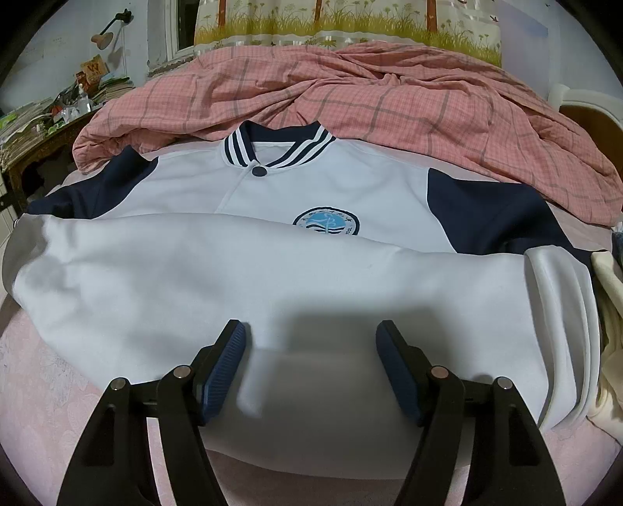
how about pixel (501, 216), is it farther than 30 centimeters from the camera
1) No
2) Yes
1
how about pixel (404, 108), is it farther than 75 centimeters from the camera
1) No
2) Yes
1
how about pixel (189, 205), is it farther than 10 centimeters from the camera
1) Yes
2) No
1
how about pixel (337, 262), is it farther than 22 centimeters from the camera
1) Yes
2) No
2
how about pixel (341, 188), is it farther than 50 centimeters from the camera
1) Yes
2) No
2
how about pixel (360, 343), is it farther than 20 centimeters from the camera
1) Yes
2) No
2
